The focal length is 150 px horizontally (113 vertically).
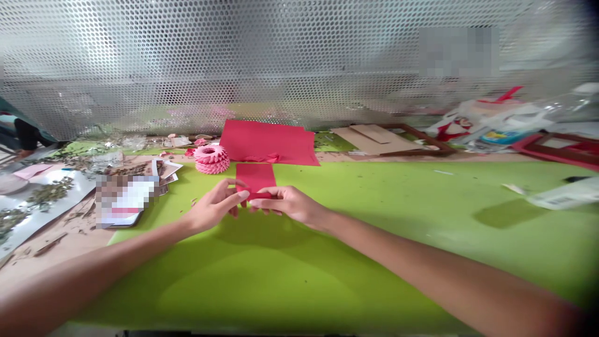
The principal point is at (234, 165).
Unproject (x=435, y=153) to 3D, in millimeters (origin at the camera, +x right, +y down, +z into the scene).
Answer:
(641, -53, 476)

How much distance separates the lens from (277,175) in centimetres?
41.3

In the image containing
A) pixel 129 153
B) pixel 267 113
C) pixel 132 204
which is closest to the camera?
pixel 132 204

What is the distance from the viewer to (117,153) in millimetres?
539

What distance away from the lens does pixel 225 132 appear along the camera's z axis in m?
0.538

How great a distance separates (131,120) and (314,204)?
1112mm

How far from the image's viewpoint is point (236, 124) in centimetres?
55.8

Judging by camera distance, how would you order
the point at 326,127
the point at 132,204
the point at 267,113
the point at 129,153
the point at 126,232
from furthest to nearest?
the point at 267,113
the point at 326,127
the point at 129,153
the point at 132,204
the point at 126,232

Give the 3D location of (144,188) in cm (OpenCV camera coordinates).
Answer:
(-23.0, 7.7, 38.0)

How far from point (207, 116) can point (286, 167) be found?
2.218ft

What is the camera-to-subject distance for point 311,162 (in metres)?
0.461

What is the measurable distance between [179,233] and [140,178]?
25.05 inches

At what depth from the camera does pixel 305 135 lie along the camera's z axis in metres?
0.548

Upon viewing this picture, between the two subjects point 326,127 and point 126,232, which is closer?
point 126,232

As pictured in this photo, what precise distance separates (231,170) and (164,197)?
19.6cm

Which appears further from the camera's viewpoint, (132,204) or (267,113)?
(267,113)

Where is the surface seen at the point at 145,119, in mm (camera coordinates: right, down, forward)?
(-546, -379, 904)

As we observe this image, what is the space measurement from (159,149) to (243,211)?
17.81 inches

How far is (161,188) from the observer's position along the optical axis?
1.263ft

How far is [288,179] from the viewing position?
400 mm

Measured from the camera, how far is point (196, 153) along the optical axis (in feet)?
1.308

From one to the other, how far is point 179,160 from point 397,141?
0.746 meters
